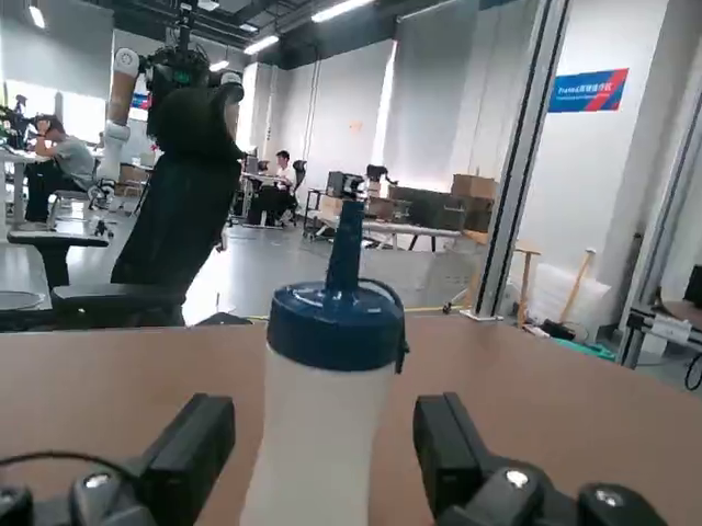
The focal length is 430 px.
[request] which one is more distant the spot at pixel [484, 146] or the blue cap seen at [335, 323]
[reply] the spot at pixel [484, 146]
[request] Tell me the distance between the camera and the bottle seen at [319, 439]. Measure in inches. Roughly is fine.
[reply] approx. 6 inches
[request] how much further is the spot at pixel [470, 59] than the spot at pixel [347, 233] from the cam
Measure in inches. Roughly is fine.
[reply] approx. 180 inches
